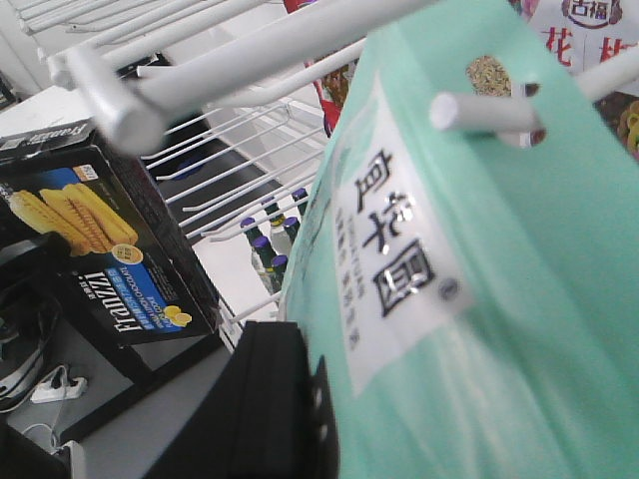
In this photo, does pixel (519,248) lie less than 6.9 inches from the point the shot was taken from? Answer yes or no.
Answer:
Yes
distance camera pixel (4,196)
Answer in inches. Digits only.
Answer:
13
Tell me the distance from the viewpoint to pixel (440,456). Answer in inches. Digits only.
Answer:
3
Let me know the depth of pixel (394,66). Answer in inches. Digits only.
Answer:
4
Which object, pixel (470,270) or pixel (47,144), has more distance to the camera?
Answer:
pixel (47,144)
